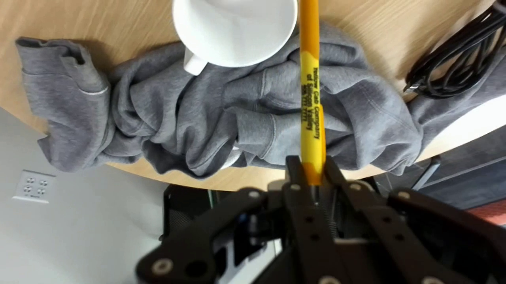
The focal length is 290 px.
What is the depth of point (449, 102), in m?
0.450
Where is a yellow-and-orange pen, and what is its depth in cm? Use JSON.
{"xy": [313, 149], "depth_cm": 15.1}
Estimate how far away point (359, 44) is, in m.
0.330
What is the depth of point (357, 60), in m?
0.342
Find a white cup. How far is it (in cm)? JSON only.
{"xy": [234, 32], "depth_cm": 26.8}
